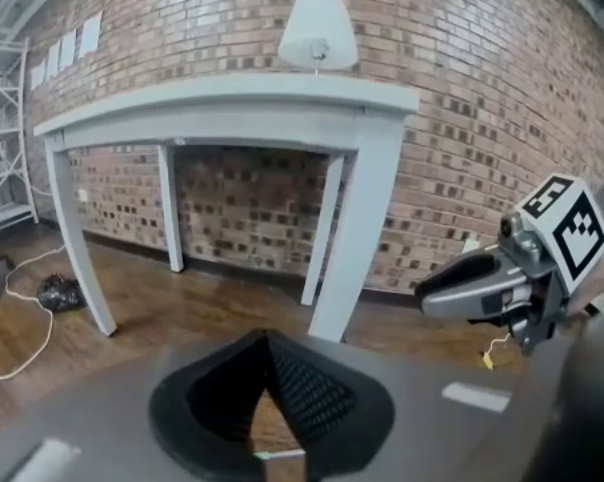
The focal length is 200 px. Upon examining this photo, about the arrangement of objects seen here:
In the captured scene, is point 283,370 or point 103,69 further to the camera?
point 103,69

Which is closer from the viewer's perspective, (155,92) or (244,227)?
(155,92)

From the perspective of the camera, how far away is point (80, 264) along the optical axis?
1.269 ft

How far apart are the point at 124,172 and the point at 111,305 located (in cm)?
73.7

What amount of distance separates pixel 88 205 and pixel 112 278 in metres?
0.67

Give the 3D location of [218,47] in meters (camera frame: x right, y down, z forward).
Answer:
(-0.315, -0.831, 0.588)

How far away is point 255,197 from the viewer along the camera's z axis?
2.820ft

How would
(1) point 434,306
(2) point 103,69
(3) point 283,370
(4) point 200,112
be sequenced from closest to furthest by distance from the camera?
(3) point 283,370
(1) point 434,306
(4) point 200,112
(2) point 103,69

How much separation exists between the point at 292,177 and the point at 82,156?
1.40 m

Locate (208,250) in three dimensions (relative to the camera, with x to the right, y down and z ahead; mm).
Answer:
(-490, 57, 983)

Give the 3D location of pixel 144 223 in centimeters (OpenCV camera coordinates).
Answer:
(-90.4, -9.9, 93.8)

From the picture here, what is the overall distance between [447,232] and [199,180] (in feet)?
3.91

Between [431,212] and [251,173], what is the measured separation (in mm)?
813

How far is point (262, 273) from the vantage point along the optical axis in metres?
1.01

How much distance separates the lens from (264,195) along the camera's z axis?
852 mm

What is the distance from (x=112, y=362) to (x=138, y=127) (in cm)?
75.7

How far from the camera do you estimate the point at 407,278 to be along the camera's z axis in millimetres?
987

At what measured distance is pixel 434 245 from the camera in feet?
2.99

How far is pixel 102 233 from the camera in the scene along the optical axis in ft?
3.22

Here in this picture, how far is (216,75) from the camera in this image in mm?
642

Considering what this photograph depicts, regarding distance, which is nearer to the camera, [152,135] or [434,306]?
[434,306]

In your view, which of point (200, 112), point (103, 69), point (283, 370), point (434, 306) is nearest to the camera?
point (283, 370)

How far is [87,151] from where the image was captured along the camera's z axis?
0.75 meters
